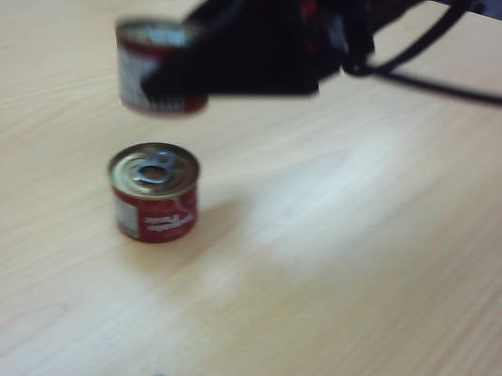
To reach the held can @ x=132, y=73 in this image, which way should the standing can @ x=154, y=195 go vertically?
up
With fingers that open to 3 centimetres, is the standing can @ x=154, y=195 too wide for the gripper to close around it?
yes
